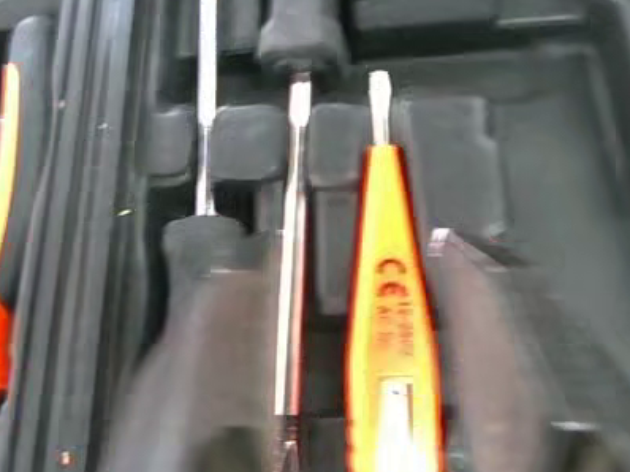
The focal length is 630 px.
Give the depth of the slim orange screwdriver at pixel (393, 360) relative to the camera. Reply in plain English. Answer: The estimated depth of the slim orange screwdriver at pixel (393, 360) from the camera is 12.3 centimetres.
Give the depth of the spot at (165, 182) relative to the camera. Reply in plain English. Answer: The estimated depth of the spot at (165, 182) from the camera is 14.2 centimetres.
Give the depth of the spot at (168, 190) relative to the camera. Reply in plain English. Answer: The estimated depth of the spot at (168, 190) from the camera is 14.2 centimetres.
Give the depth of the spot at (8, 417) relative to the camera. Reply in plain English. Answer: The estimated depth of the spot at (8, 417) from the camera is 12.4 centimetres.
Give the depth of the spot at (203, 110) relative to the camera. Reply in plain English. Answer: The estimated depth of the spot at (203, 110) from the camera is 14.8 centimetres.
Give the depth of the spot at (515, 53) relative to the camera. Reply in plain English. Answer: The estimated depth of the spot at (515, 53) from the camera is 15.4 centimetres.
